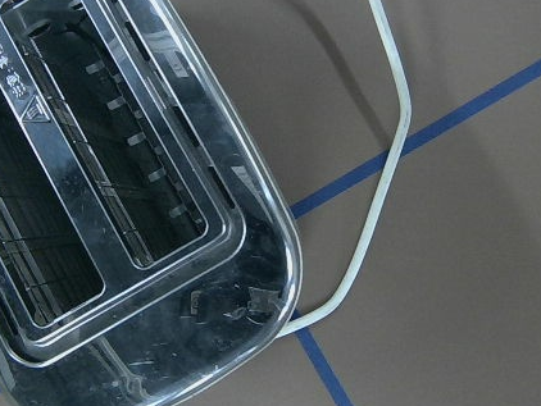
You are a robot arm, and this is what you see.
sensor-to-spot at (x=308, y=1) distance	17.4 in
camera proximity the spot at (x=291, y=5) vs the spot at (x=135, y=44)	the spot at (x=135, y=44)
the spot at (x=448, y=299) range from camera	17.0 in
